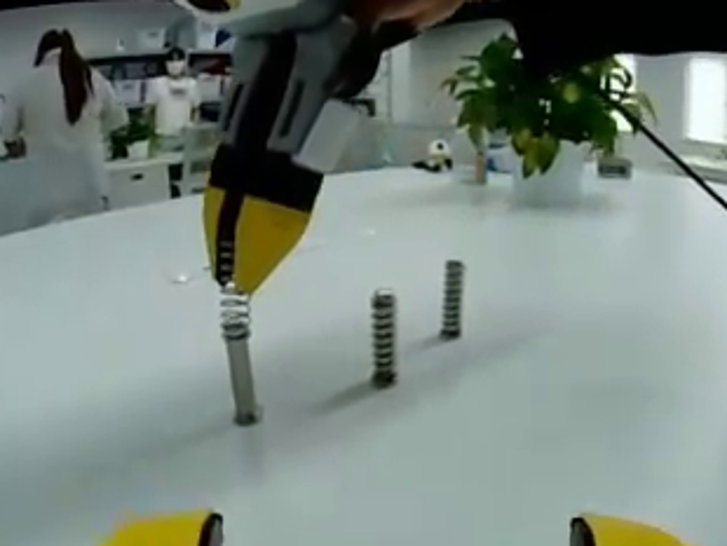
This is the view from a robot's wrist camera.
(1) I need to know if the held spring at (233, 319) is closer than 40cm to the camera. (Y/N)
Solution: Y.
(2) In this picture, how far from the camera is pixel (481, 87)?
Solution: Looks like 87.7cm.
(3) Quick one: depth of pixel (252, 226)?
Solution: Approximately 21.5cm.
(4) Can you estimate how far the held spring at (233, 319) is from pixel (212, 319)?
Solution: Estimated: 17.1cm.
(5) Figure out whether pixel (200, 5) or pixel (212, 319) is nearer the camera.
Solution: Closer: pixel (200, 5)
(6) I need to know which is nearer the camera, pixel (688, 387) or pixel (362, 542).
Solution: Should be pixel (362, 542).
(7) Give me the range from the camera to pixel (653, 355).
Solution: Somewhere near 31.0cm.
